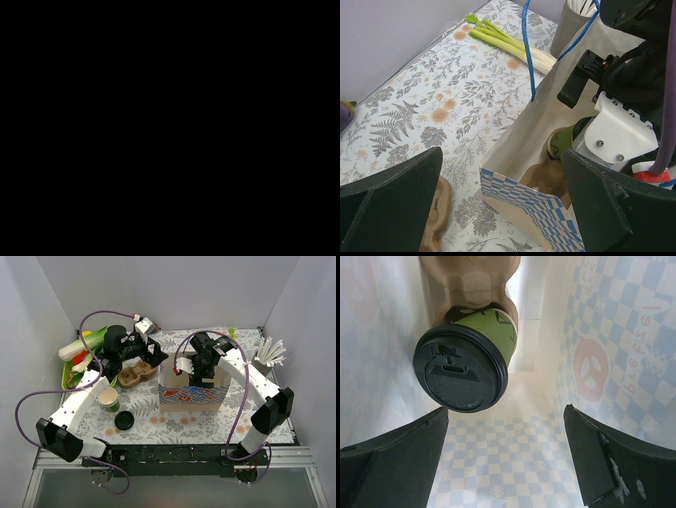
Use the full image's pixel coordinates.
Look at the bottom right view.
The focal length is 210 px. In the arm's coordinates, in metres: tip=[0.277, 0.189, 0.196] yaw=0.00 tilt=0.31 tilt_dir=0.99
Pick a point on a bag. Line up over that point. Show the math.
Bag: at (613, 361)
Going straight down, the gripper lands at: (499, 384)
Error right in the picture ≈ 0.074 m
Error up in the picture ≈ 0.034 m
Picture right, in the arm's axes = (cos(yaw), sin(yaw)) = (cos(0.00), sin(0.00)) = (1.000, 0.000)
Picture up, in the arm's axes = (-sin(yaw), cos(yaw)) = (0.000, 1.000)
Move = error right × picture right + error up × picture up = 0.074 × (1.000, 0.000) + 0.034 × (0.000, 1.000) = (0.074, 0.034) m
Target = tip + move = (0.277, 0.189) + (0.074, 0.034) = (0.351, 0.223) m
Length of the move = √(0.074² + 0.034²) = 0.081 m
Lined up before the move (within 0.02 m)? 0.081 ≥ 0.02, so no
